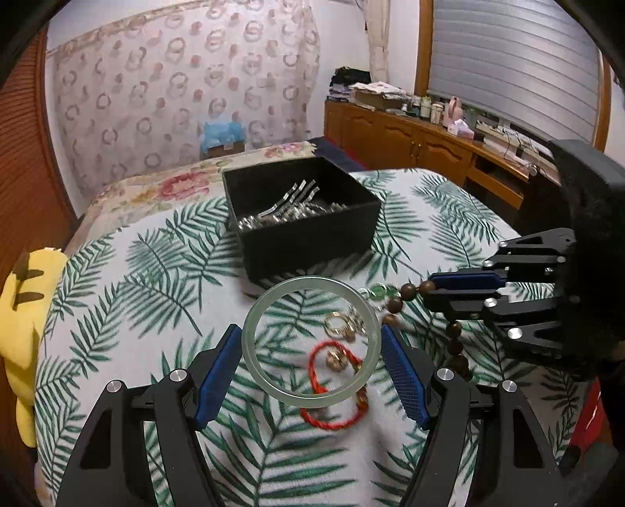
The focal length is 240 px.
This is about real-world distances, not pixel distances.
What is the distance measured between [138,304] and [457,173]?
1446mm

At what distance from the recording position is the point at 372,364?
110mm

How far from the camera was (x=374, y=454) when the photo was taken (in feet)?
0.358

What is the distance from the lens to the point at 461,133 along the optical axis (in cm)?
105.2

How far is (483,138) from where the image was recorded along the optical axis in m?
1.141

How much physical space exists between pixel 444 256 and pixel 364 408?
18.7cm

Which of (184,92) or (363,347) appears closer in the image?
(363,347)

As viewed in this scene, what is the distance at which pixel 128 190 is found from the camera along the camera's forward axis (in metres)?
0.923

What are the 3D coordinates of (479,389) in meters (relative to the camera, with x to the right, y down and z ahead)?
(0.062, 0.046, 0.064)

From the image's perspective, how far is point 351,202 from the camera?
24.8cm

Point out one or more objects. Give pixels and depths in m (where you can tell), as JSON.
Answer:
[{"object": "sheer curtain", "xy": [176, 97], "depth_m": 1.303}, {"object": "floral bedspread", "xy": [164, 187], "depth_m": 0.969}, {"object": "palm-leaf tablecloth", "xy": [156, 273], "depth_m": 0.208}, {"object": "long cluttered wooden cabinet", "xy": [409, 145], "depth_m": 1.317}, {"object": "grey window blind", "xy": [508, 59]}]

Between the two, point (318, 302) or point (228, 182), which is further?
point (228, 182)

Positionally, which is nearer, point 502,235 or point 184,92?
point 502,235

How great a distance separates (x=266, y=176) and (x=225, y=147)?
169.1 cm

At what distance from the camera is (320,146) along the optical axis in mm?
1326

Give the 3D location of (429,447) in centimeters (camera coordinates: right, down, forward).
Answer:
(3.1, 4.8, 4.4)

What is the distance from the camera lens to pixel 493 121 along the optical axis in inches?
42.29

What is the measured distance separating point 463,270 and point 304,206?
0.179 m
